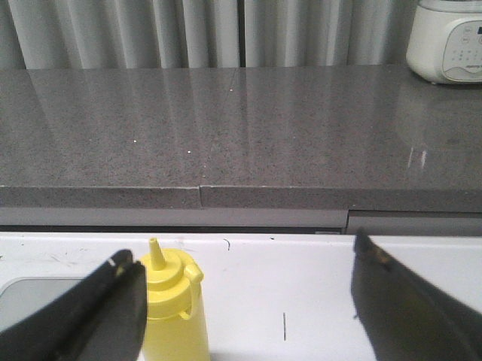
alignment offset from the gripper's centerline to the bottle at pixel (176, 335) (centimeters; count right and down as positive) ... -5.6, 16.7
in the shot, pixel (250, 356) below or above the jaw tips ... below
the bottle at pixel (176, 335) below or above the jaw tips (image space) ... below
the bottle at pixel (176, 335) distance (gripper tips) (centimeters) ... 22.9
